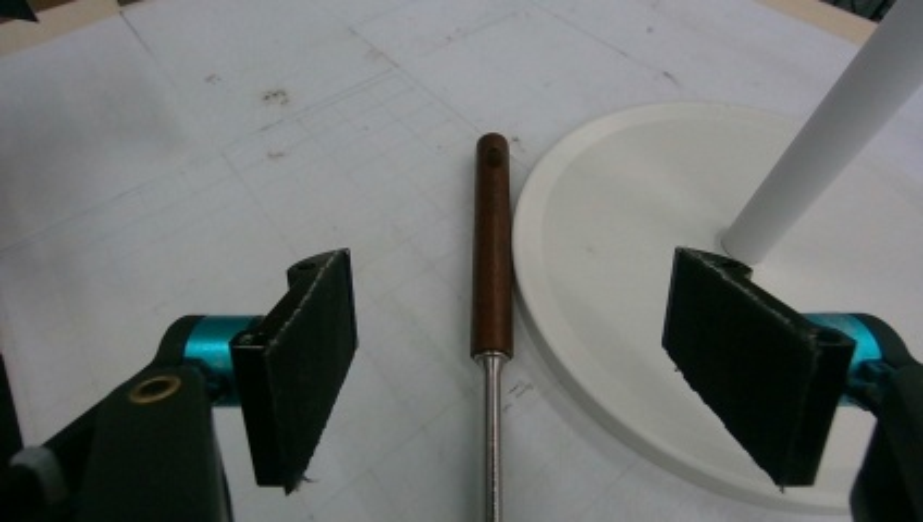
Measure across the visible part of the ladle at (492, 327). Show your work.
True size ≈ 1.7 cm
Edges: (471, 327), (512, 327)
Size in the image = 512 - 471 = 41 px
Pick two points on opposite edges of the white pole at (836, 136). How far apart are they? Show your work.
True size ≈ 1.9 cm
Edges: (811, 117), (858, 152)
Size in the image = sqrt((858 - 811)^2 + (152 - 117)^2) = 59 px
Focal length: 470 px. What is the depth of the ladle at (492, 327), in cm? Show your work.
Distance = focal length * true size / size in the image = 470 * 1.7 / 41 = 19.5 cm
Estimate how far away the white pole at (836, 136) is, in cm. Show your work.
Distance = focal length * true size / size in the image = 470 * 1.9 / 59 = 15.1 cm
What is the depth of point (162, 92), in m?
0.31
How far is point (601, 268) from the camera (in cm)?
20.6
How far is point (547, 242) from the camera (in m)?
0.21
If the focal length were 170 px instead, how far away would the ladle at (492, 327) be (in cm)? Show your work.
Distance = focal length * true size / size in the image = 170 * 1.7 / 41 = 7.0 cm
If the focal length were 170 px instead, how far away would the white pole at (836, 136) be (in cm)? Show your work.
Distance = focal length * true size / size in the image = 170 * 1.9 / 59 = 5.5 cm
